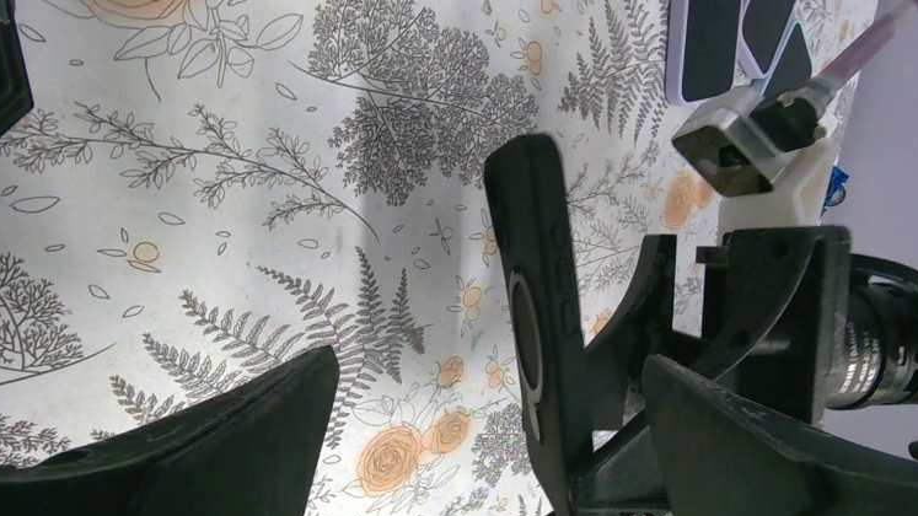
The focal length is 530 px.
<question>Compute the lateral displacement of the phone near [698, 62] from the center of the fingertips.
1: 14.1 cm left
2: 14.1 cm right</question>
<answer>2</answer>
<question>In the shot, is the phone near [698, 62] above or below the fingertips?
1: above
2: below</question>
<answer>1</answer>
